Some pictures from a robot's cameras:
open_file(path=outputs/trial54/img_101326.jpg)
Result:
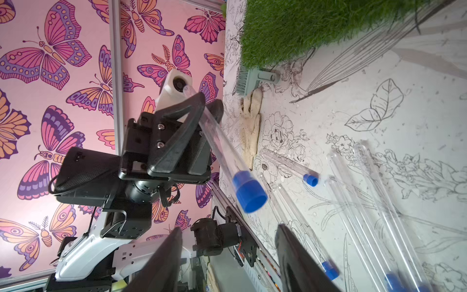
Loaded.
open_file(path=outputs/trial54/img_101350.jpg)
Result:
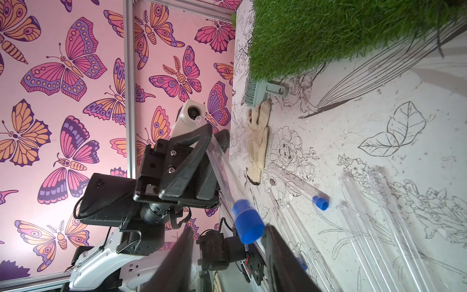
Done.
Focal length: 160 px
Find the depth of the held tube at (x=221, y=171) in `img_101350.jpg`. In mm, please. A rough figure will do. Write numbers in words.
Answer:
one hundred thirty millimetres
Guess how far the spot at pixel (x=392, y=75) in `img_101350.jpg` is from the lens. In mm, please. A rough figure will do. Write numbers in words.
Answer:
one hundred seventy-nine millimetres
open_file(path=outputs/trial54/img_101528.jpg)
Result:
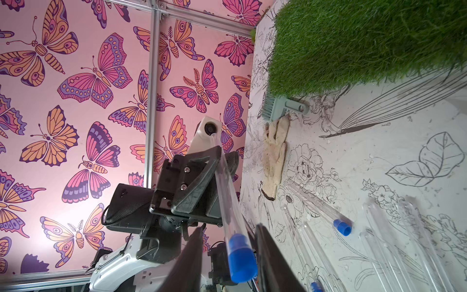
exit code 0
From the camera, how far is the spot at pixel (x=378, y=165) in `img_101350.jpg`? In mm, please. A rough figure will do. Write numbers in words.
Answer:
one hundred ninety millimetres
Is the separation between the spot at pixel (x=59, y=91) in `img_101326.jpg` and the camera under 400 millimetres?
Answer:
no
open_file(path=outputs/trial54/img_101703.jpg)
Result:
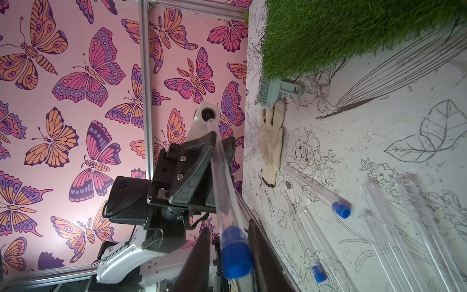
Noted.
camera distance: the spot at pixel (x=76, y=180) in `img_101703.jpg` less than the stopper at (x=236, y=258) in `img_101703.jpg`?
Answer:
no
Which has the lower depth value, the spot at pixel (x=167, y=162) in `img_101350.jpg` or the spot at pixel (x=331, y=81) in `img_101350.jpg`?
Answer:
the spot at pixel (x=167, y=162) in `img_101350.jpg`
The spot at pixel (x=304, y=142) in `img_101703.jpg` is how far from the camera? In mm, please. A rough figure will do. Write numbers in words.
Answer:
three hundred twenty-four millimetres
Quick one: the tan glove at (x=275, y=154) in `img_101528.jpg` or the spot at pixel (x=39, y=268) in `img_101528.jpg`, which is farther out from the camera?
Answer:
the spot at pixel (x=39, y=268) in `img_101528.jpg`
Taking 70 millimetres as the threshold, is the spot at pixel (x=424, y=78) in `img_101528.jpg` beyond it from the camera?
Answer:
yes
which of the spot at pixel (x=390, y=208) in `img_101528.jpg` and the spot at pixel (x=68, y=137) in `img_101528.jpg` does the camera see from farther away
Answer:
the spot at pixel (x=68, y=137) in `img_101528.jpg`
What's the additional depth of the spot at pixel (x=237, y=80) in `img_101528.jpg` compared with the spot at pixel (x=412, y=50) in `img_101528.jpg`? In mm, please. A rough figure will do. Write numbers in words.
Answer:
five hundred eighty-three millimetres
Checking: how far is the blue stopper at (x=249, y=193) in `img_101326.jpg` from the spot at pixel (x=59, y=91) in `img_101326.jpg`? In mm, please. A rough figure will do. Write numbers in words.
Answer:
seven hundred eighty-three millimetres
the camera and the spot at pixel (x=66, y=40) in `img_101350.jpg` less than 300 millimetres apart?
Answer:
no
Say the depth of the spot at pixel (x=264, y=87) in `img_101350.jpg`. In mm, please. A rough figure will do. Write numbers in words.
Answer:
four hundred twenty millimetres
